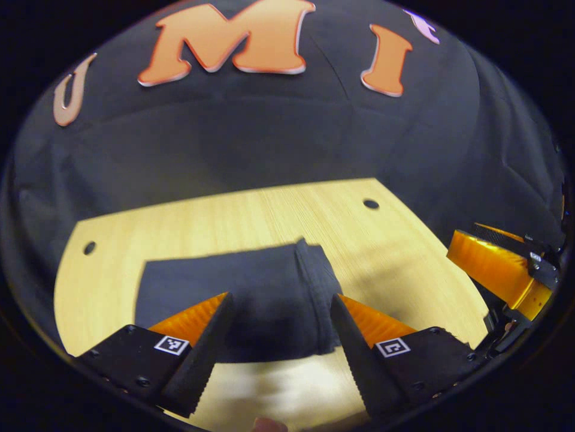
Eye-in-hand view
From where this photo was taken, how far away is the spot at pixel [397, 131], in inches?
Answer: 20.1
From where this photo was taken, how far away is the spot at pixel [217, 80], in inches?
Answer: 11.9
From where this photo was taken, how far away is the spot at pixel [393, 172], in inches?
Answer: 26.1
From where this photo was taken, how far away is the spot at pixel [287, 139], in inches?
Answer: 18.5
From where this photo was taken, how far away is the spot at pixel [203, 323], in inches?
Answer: 3.3
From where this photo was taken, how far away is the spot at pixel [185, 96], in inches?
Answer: 12.2
